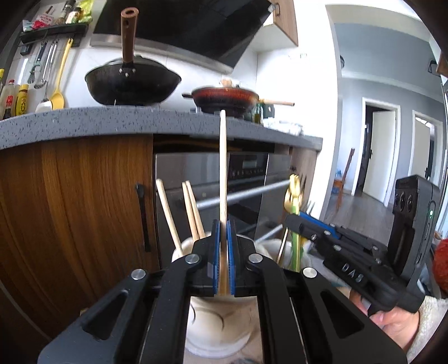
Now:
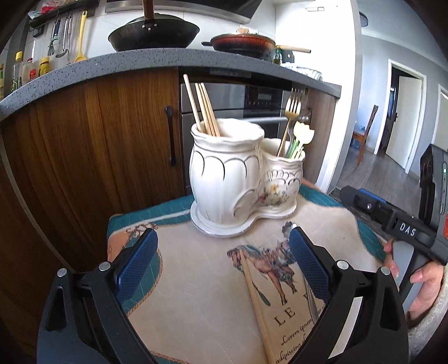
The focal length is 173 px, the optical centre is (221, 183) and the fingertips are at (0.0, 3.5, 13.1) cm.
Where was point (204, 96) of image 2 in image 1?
[190, 197]
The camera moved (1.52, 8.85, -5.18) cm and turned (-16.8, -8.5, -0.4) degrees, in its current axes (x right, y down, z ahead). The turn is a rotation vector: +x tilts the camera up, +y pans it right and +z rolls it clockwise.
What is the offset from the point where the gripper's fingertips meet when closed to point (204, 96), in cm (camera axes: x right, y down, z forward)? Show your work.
Same point in image 1: (190, 197)
Lens distortion: too large to triangulate
Depth ~ 20.6 cm
Right of the camera ~ -2.3 cm
Down from the camera ~ -11.5 cm
From the fingertips = (right, down, depth) - fingertips = (-2.3, -11.5, 20.6) - (0.0, 3.5, 13.1) = (-2.3, -15.0, 7.5) cm
Between the fingers? no
